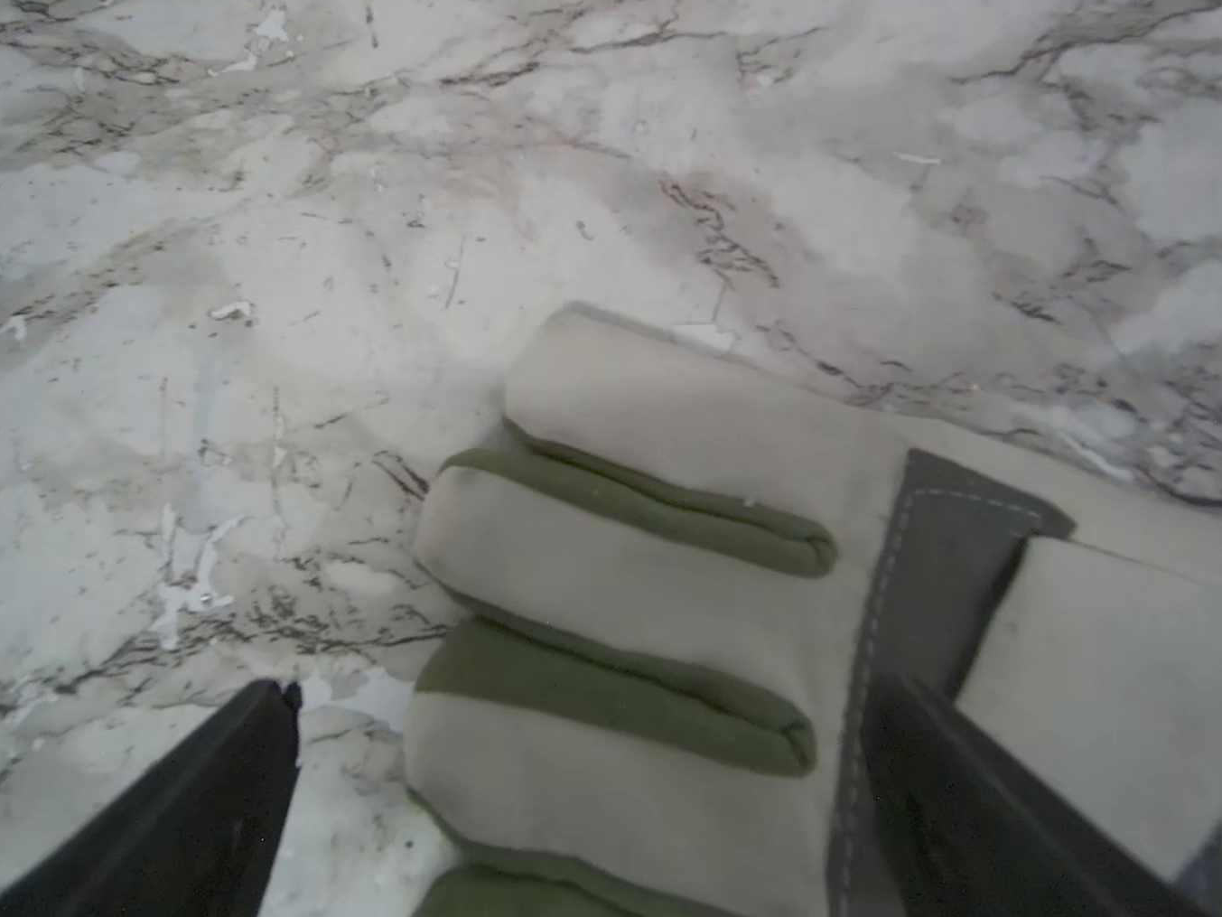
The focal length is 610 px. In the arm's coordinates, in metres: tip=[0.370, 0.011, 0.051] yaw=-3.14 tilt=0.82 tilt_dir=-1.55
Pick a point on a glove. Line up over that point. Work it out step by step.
Glove: pixel (680, 547)
Spot straight below the gripper: (572, 694)
Gap right in the picture: about 0.023 m
Gap up in the picture: about 0.028 m
Picture right, in the arm's axes = (cos(yaw), sin(yaw)) = (cos(-3.14), sin(-3.14)) = (-1.000, -0.002)
Picture up, in the arm's axes = (-sin(yaw), cos(yaw)) = (0.002, -1.000)
Move = gap right * picture right + gap up * picture up = 0.023 * (-1.000, -0.002) + 0.028 * (0.002, -1.000) = (-0.023, -0.028) m
New position = tip + move = (0.370, 0.011) + (-0.023, -0.028) = (0.347, -0.017) m
Length of the move = sqrt((-0.023)^2 + (-0.028)^2) = 0.036 m
Lined up to begin with (within 0.02 m)? 0.036 >= 0.02, so no
